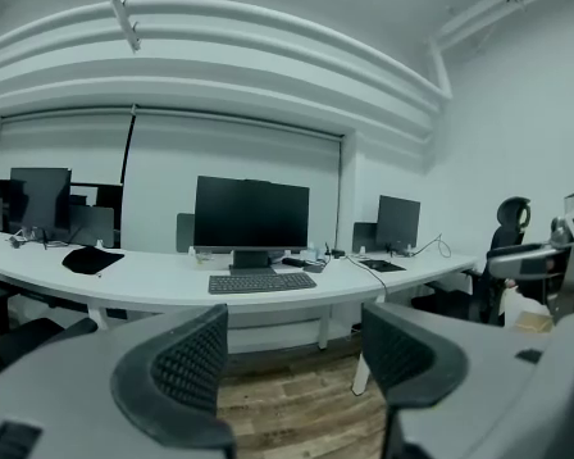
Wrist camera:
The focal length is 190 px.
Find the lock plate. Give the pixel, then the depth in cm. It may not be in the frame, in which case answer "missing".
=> missing
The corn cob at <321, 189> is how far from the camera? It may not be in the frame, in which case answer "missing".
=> missing
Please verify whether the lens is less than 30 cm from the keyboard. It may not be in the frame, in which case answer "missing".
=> nope
